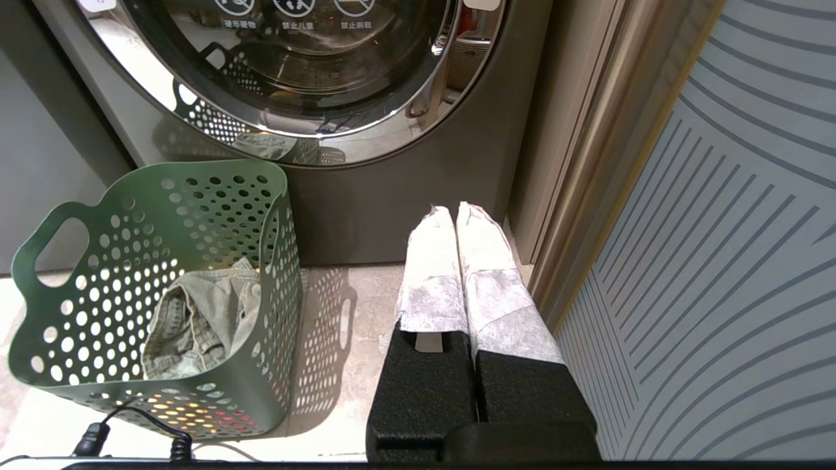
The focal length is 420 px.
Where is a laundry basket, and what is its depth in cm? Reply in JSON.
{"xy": [187, 216], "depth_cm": 73.0}
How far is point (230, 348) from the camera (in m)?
0.685
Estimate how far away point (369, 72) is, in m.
0.573
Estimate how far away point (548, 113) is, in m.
0.668
